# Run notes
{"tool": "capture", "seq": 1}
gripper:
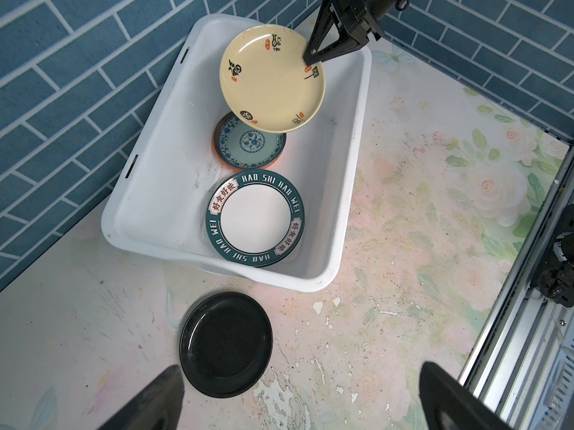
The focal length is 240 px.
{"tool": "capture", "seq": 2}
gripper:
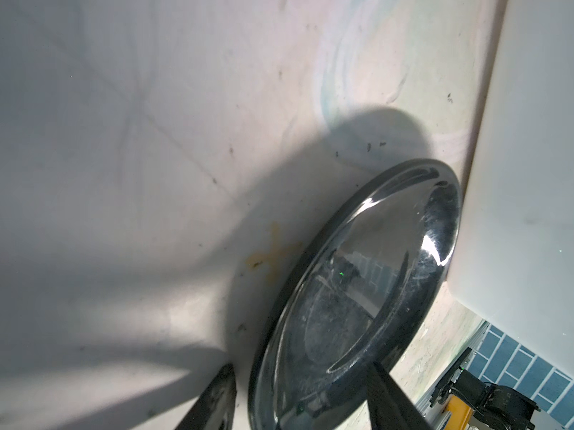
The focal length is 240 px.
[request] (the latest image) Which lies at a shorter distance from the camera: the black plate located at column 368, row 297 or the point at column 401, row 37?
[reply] the point at column 401, row 37
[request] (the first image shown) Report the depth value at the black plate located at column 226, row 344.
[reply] around 39.2 cm
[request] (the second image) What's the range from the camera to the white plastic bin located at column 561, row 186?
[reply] around 11.8 cm
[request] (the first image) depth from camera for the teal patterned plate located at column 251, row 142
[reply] around 51.4 cm
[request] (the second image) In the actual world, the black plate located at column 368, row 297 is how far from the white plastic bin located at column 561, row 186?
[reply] around 11.3 cm
